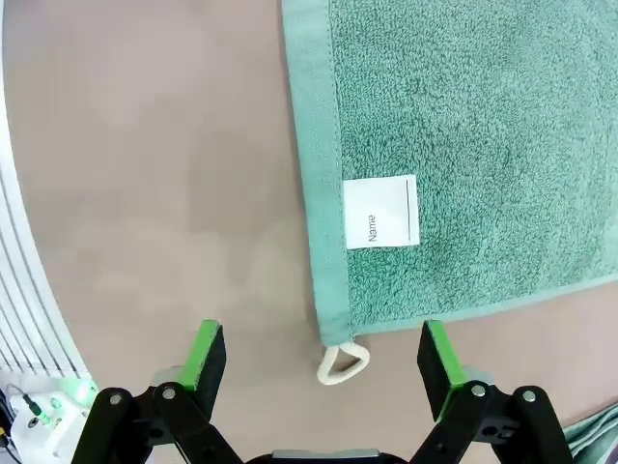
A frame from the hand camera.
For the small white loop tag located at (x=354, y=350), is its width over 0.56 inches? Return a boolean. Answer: true
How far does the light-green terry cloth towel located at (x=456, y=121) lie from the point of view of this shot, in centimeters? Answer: 14.0 centimeters
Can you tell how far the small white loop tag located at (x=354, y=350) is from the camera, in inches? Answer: 7.0 inches
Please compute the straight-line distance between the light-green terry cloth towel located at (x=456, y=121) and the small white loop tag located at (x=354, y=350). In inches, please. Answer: 4.9 inches
